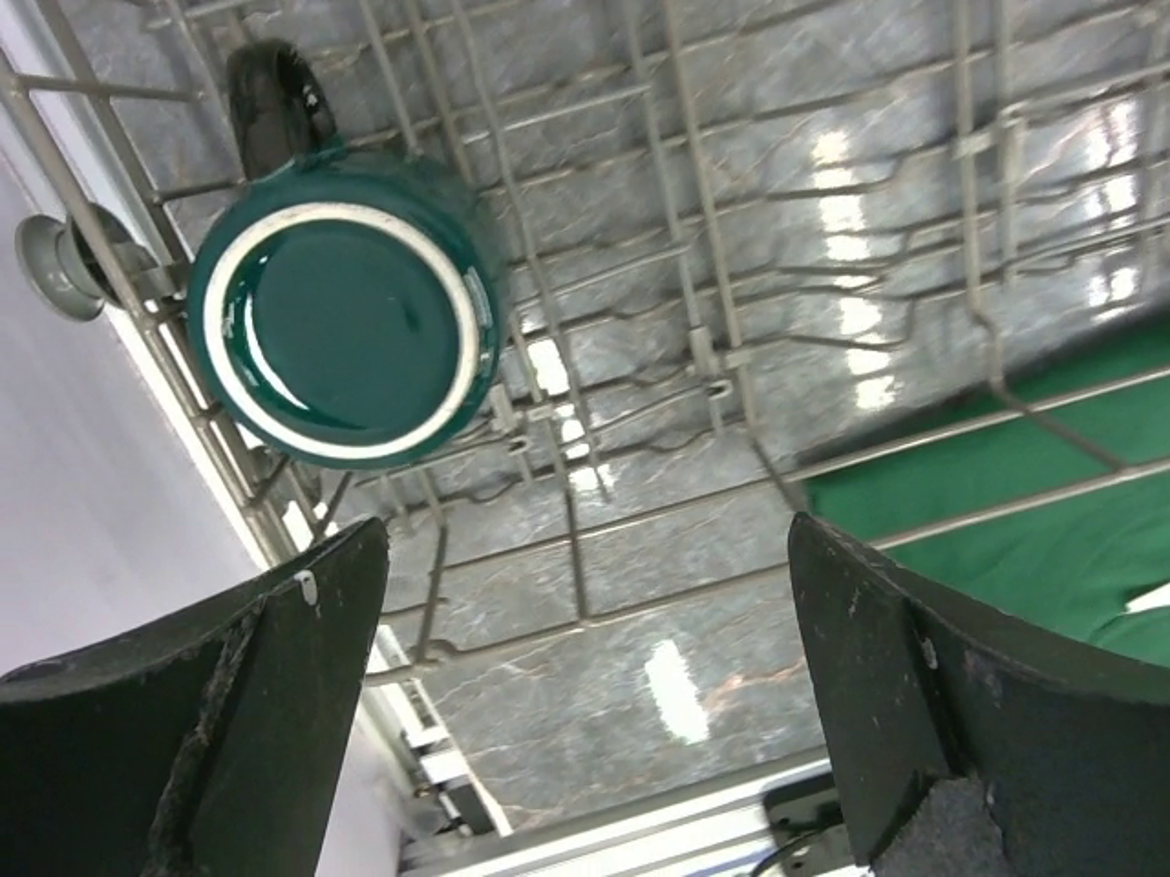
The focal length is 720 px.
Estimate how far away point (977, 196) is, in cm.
28.3
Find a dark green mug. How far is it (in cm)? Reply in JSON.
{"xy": [348, 293], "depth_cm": 18.4}
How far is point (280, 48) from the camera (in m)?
0.196
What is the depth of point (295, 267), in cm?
18.0
